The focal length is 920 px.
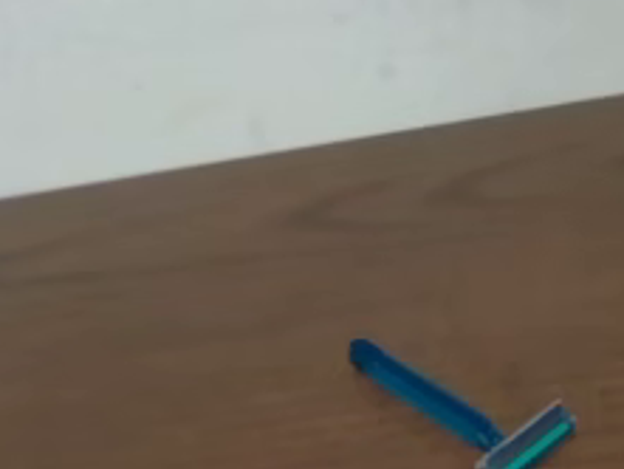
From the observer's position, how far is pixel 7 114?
2.029 feet

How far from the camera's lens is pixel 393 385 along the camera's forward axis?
380 mm

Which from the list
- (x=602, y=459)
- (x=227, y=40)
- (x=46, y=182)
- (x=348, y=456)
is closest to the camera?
(x=602, y=459)

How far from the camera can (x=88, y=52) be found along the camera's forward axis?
59.7cm

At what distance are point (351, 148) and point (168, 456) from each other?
27.8 centimetres

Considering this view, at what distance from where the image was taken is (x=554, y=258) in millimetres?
449

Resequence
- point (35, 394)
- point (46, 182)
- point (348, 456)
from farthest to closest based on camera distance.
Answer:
point (46, 182) → point (35, 394) → point (348, 456)

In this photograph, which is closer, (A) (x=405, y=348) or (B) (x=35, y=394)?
(A) (x=405, y=348)

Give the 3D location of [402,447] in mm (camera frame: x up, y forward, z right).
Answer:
(-83, 358, 36)

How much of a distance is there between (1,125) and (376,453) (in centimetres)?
37.1

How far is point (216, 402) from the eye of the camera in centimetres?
41.2

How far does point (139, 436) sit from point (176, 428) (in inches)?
0.58

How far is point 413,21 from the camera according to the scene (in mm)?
581

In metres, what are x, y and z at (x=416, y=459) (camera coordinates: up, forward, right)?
(-0.086, 0.350, 0.040)

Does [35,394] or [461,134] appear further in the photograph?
[461,134]

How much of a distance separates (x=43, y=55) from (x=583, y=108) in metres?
0.337

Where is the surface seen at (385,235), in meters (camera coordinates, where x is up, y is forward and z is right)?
(-0.001, 0.505, 0.041)

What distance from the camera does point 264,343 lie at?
1.450 ft

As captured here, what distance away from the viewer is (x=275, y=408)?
39.8cm

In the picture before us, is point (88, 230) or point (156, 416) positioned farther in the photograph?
point (88, 230)

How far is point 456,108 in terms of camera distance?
610mm

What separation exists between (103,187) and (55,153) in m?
0.036

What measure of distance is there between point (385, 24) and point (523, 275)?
216 mm
